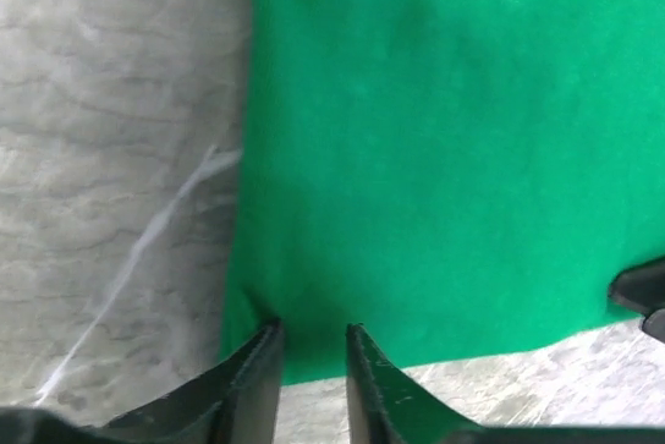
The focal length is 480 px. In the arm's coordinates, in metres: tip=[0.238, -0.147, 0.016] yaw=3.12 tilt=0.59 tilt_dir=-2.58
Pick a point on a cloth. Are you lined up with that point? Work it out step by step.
Cloth: pixel (470, 149)
Where the gripper would land: (308, 328)
Offset right in the image ≈ 0.052 m
Offset up in the image ≈ 0.050 m
Image right, in the arm's axes = (cos(yaw), sin(yaw)) = (cos(3.12), sin(3.12)) = (-1.000, 0.022)
Image up, in the arm's axes = (-sin(yaw), cos(yaw)) = (-0.022, -1.000)
Move = offset right × image right + offset up × image up = 0.052 × (-1.000, 0.022) + 0.050 × (-0.022, -1.000) = (-0.053, -0.049) m
Target = tip + move = (0.238, -0.147) + (-0.053, -0.049) = (0.185, -0.196) m
Distance to move = √((-0.053)² + (-0.049)²) = 0.072 m
Lined up (within 0.02 m)? 0.072 ≥ 0.02, so no
